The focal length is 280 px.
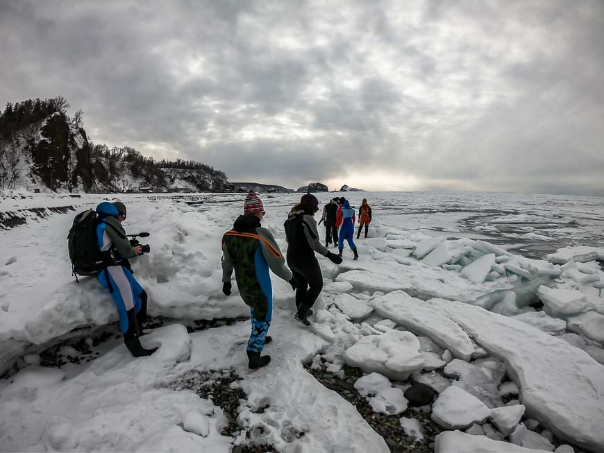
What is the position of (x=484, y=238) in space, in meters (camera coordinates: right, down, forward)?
(7.78, 0.50, 11.73)

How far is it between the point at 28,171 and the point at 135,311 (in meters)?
51.7

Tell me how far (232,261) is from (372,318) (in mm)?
2420

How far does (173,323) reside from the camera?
3.78 m

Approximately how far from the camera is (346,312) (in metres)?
4.26

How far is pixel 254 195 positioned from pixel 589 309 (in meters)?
5.39

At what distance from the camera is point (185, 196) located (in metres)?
43.3

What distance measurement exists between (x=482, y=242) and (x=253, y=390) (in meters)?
6.83

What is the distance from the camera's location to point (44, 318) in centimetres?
270

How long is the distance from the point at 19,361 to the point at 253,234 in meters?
2.69

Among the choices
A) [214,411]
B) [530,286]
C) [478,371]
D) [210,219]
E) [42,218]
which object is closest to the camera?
[214,411]

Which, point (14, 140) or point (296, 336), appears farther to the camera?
point (14, 140)

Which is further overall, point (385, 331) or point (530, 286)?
point (530, 286)

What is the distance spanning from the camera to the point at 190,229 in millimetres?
5938

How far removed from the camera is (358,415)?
2.36m

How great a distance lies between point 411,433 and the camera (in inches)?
88.7

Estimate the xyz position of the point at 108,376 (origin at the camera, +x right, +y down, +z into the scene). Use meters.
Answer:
(-1.91, 1.48, 2.73)

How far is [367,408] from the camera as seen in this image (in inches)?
99.3

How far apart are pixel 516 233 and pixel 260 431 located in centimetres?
1542

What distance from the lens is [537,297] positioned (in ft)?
16.9

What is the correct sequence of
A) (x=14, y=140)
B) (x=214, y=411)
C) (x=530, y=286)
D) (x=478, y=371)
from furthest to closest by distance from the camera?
(x=14, y=140) > (x=530, y=286) > (x=478, y=371) > (x=214, y=411)

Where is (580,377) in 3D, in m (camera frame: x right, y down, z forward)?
(2.69, 1.47, 2.67)

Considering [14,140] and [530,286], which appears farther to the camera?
[14,140]
